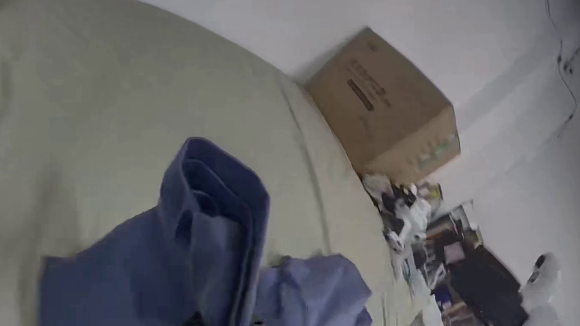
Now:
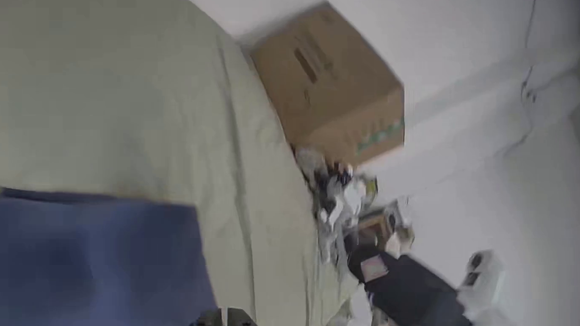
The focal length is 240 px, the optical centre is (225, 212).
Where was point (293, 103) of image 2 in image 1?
[354, 132]
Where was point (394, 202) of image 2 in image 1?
[460, 206]
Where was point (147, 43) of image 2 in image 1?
[231, 108]
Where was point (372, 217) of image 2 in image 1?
[439, 224]
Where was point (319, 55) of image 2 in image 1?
[370, 81]
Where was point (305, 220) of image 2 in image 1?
[378, 243]
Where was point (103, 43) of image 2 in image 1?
[200, 117]
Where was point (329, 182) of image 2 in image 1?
[396, 204]
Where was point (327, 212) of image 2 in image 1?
[397, 232]
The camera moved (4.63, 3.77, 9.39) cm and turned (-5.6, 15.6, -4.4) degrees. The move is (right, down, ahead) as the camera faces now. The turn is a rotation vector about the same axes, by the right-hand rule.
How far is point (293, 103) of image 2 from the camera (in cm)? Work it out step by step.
In image 1: (354, 132)
Lens distortion: too large to triangulate
Estimated depth ≈ 86.7 cm
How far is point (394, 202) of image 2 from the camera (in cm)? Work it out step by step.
In image 1: (460, 206)
Lens distortion: too large to triangulate
Estimated depth ≈ 258.1 cm
